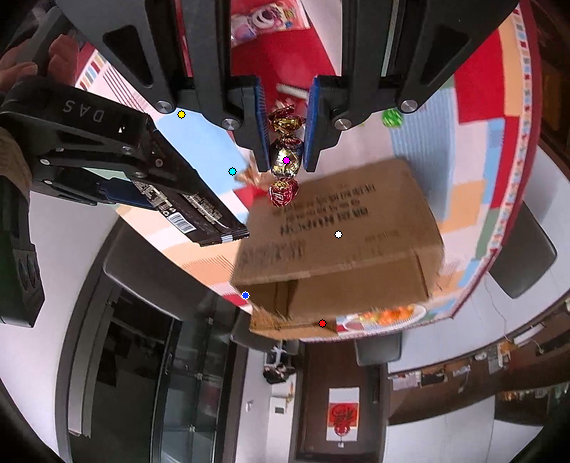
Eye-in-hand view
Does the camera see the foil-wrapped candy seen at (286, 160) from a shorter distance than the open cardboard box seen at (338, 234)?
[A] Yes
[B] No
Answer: A
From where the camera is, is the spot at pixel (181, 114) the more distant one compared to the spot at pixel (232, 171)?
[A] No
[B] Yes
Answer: A
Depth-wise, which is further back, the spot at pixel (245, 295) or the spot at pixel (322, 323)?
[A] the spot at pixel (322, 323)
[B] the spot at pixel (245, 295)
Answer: A
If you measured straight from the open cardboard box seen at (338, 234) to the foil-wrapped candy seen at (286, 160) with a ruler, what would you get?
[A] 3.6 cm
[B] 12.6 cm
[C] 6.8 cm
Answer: B
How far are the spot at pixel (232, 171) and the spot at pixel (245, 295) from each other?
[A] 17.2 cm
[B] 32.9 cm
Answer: A
